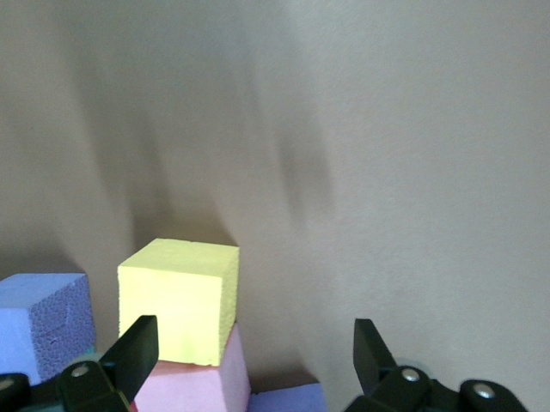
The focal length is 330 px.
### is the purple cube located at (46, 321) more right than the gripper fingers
no

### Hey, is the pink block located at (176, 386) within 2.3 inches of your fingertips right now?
no

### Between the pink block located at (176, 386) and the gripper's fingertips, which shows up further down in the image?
the pink block located at (176, 386)

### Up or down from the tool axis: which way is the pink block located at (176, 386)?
down

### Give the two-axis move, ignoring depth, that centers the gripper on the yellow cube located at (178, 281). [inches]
left by 1.9, then up by 0.7

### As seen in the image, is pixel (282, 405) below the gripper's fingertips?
yes

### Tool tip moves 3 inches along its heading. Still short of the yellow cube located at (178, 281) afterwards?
no

